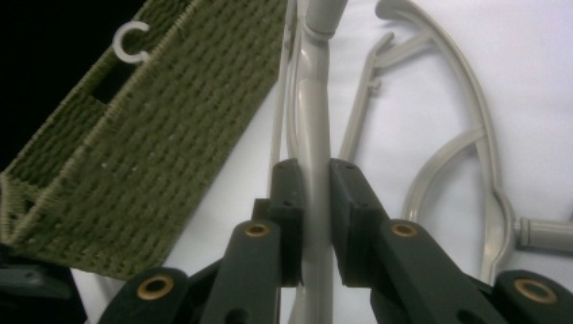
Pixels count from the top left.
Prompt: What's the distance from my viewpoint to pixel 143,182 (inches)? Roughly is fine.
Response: 10 in.

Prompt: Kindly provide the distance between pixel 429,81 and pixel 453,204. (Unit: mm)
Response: 102 mm.

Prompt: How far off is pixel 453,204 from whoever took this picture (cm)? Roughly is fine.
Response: 17 cm.

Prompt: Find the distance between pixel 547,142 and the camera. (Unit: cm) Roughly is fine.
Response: 16 cm.

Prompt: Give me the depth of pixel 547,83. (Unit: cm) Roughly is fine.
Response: 17 cm.

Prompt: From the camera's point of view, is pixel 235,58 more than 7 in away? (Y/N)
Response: Y.

